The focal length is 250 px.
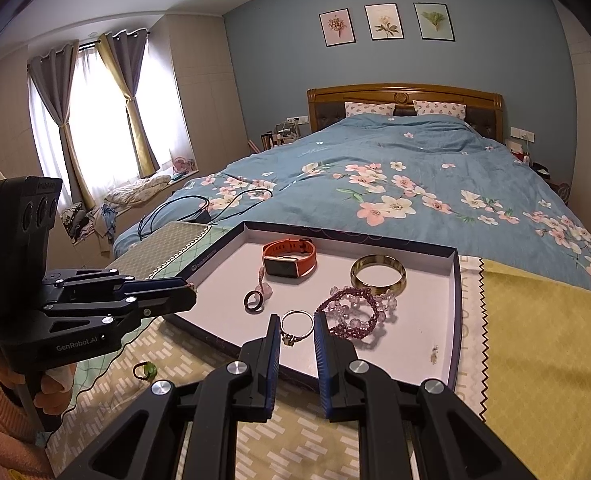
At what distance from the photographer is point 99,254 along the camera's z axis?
1568mm

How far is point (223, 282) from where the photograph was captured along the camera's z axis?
297 mm

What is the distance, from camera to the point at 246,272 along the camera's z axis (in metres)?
0.30

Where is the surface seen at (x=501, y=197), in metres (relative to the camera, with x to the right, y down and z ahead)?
(0.678, -0.157, 0.596)

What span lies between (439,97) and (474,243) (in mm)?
1815

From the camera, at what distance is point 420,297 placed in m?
0.22

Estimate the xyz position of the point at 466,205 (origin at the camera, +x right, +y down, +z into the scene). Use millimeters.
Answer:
(488, -110, 580)

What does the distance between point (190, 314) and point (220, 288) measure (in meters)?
0.05

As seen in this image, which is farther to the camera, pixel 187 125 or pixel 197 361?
pixel 187 125

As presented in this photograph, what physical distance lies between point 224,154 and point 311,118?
105.3 cm

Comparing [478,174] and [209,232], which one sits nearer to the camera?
[209,232]

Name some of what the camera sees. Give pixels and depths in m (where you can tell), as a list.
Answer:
- thin silver ring [296, 327]
- tray [453, 304]: 0.192 m
- small earring [434, 353]: 0.165 m
- yellow cloth [536, 344]

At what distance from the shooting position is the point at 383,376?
2.73 inches

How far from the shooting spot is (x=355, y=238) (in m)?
0.29

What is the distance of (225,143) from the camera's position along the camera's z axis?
259.0 cm

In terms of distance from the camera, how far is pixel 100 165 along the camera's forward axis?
1.76 metres

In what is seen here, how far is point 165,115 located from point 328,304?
2807 mm

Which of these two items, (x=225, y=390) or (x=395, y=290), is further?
(x=395, y=290)
